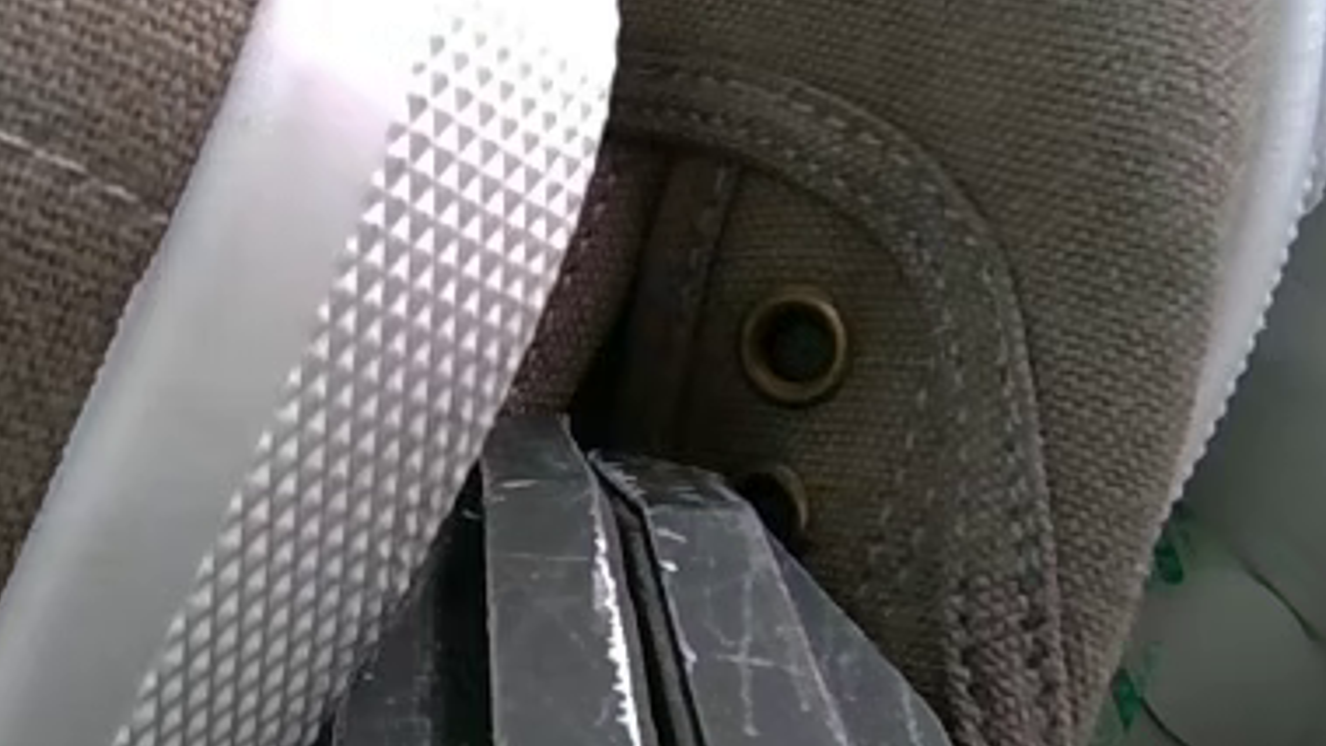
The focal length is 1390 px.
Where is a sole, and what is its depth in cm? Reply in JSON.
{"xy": [330, 320], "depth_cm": 6.3}
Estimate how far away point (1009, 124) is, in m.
0.087
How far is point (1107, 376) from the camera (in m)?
0.086
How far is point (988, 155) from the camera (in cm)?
8.7
